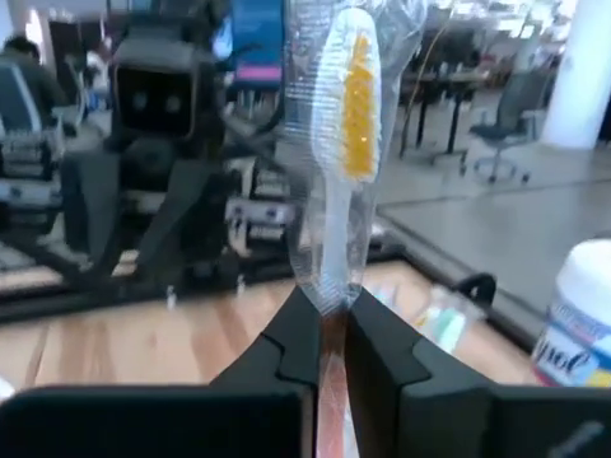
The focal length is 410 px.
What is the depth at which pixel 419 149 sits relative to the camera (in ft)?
18.323

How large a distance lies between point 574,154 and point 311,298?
21.749 feet

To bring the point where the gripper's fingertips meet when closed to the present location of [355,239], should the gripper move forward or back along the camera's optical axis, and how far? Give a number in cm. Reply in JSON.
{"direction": "back", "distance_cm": 1.9}

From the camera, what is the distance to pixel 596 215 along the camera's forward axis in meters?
3.711

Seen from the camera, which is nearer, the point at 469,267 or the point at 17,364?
the point at 17,364

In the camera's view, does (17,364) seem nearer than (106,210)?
No

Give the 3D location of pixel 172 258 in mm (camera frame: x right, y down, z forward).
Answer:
(-66, 15, 202)

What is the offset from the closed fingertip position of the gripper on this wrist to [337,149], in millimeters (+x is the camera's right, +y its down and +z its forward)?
(0, -36, -22)

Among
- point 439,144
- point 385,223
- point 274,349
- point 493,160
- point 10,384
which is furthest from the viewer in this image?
point 439,144

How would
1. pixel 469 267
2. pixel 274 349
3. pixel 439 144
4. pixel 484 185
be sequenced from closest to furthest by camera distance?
pixel 274 349 < pixel 469 267 < pixel 484 185 < pixel 439 144

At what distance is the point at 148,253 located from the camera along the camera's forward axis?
7.05 inches

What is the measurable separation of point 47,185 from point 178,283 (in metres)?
0.418

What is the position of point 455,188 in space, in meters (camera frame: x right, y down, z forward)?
(1.514, -0.407, 4.251)

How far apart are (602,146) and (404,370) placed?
23.883ft

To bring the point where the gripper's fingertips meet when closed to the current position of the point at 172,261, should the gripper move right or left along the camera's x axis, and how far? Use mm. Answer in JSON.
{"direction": "left", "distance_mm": 72}

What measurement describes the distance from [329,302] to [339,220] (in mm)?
18

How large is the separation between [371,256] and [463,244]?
98.37 inches

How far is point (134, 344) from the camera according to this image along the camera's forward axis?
0.524 m

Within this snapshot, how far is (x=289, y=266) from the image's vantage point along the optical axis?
0.709 m

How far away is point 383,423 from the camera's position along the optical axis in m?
0.066

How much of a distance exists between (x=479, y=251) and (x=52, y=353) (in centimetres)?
287.8

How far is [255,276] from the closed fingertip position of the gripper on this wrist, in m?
0.574

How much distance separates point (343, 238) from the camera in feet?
0.297

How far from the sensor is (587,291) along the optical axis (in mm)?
307

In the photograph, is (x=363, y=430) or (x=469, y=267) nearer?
(x=363, y=430)

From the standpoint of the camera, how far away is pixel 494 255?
2904 millimetres

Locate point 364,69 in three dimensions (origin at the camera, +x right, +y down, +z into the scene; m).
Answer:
(0.012, -0.032, 0.085)
